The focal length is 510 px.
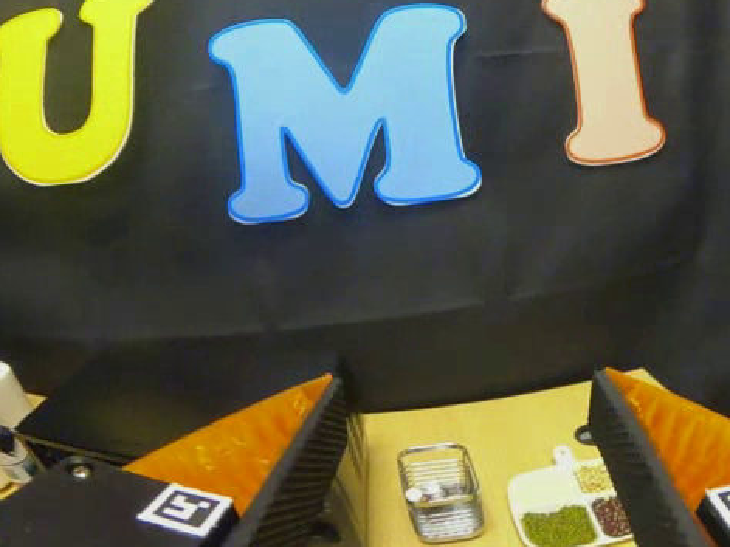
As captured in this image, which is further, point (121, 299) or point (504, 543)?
point (121, 299)

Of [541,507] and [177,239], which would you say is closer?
[541,507]

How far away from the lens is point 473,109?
0.573 metres

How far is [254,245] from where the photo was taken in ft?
2.077

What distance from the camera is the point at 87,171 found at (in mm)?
612

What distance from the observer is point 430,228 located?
2.030 feet

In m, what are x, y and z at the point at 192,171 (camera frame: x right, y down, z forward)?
(-0.230, -0.140, 0.609)

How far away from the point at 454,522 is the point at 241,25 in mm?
710

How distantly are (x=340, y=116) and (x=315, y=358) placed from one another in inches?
14.38

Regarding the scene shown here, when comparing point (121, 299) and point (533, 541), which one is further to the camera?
point (121, 299)

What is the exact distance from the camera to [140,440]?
2.415 feet

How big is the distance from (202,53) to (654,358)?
825mm

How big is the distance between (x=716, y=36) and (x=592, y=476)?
704 mm

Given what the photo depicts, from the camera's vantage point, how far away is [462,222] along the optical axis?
61.5 centimetres

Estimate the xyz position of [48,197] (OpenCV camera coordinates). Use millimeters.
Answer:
(-483, -95, 627)

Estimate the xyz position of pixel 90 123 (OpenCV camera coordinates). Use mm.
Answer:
(-400, -210, 592)

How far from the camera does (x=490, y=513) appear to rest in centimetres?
47.9

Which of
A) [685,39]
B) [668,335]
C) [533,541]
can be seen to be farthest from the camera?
[668,335]

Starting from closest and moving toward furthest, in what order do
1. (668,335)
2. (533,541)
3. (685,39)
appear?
(533,541) < (685,39) < (668,335)

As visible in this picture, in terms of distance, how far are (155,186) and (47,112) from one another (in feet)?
0.771

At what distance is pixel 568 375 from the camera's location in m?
0.675

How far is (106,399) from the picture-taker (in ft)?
2.347

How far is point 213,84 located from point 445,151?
1.050ft
